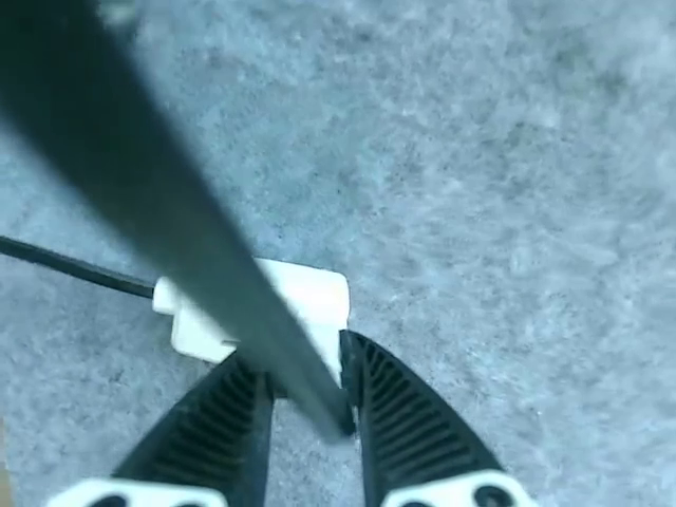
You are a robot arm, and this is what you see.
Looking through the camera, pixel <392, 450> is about 8.7 centimetres away.
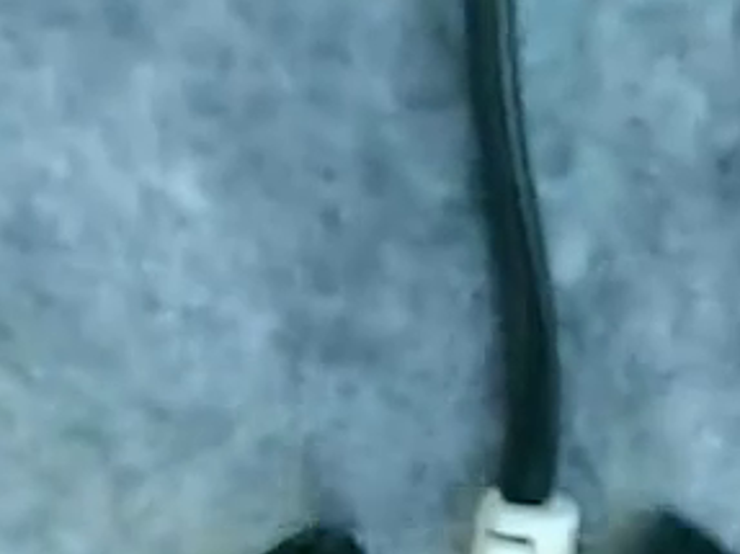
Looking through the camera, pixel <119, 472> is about 11.6 centimetres away.
